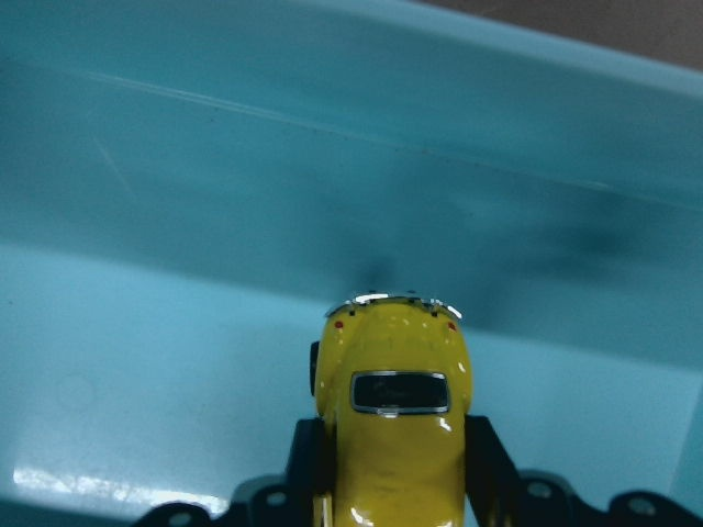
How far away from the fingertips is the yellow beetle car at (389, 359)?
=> Around 3.7 centimeters.
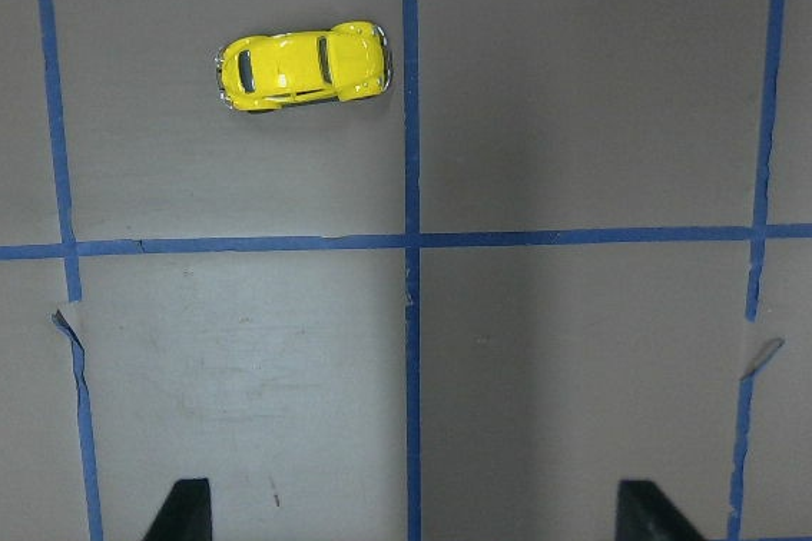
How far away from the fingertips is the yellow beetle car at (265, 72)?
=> Around 31.9 centimeters.
